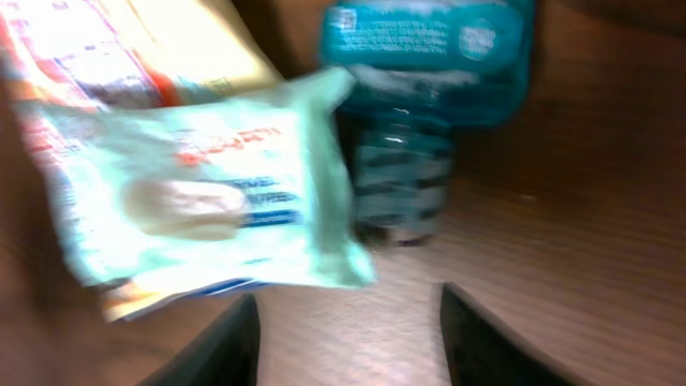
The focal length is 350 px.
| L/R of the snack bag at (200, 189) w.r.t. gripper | Left. |
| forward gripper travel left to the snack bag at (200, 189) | 4.0 cm. |
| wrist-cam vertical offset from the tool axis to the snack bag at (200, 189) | Up by 2.1 cm. |
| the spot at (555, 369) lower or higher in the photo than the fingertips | Lower. |
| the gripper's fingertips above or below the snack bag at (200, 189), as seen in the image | Below. |
